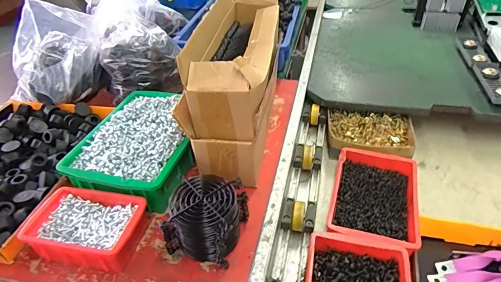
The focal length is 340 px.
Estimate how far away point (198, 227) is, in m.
0.43
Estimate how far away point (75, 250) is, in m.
0.46
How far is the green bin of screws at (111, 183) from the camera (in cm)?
59.8
